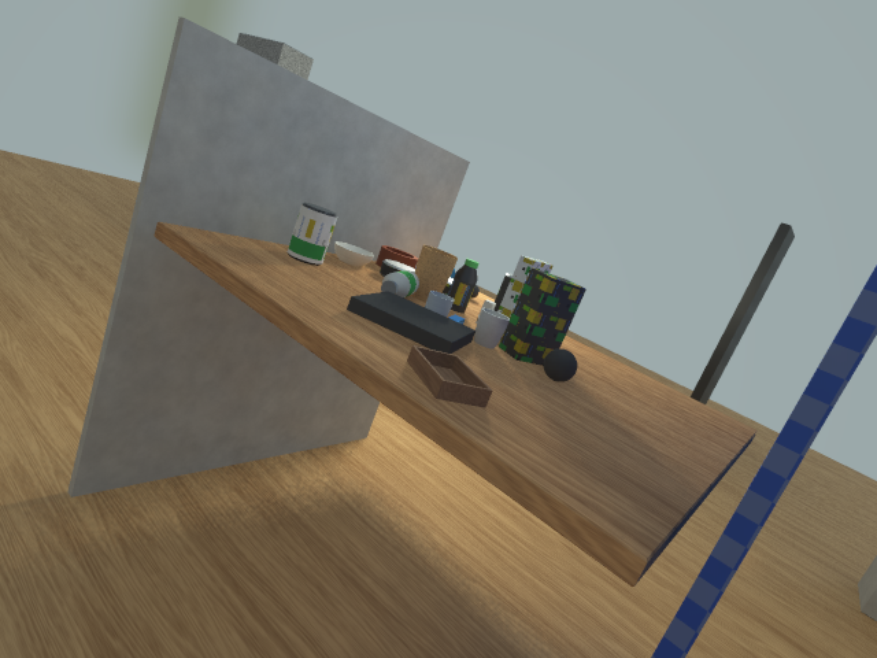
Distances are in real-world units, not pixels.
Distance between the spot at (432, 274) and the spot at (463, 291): 0.085 m
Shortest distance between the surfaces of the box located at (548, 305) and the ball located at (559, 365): 0.039 m
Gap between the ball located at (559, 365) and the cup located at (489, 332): 0.089 m
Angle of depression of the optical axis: 13°
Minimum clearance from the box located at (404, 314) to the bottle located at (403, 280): 0.008 m
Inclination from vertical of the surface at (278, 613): 90°
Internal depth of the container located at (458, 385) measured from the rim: 0.020 m
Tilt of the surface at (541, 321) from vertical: 0°
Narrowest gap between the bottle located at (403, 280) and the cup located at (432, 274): 0.010 m
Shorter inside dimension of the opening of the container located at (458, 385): 0.064 m
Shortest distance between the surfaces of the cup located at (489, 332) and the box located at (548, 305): 0.010 m
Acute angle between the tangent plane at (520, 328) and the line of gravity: 0°
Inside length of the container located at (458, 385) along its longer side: 0.100 m
